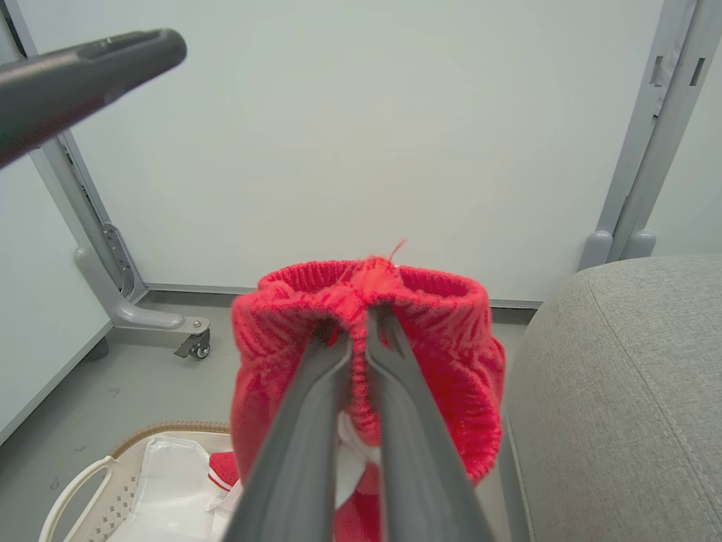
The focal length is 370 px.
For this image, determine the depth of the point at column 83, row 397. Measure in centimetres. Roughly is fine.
About 68 centimetres.
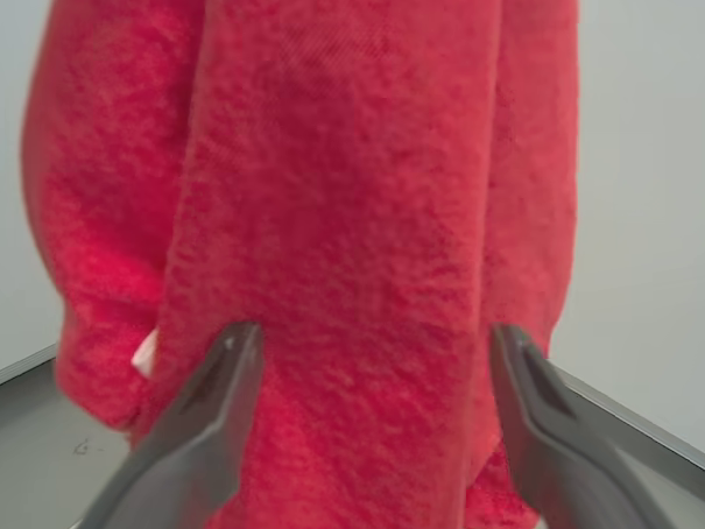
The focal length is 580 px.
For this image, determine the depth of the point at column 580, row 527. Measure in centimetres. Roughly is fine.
About 7 centimetres.
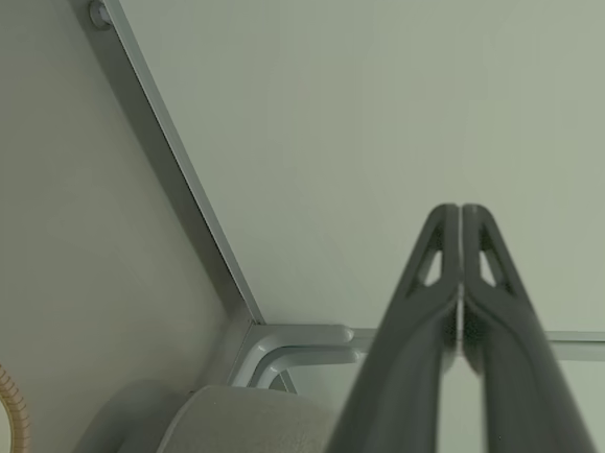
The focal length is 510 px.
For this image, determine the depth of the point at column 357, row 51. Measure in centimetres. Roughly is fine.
About 57 centimetres.
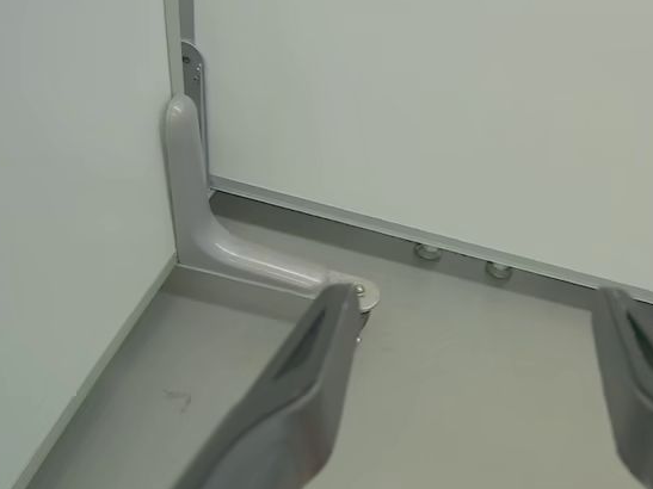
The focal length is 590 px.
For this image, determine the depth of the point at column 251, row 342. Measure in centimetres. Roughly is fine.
About 66 centimetres.
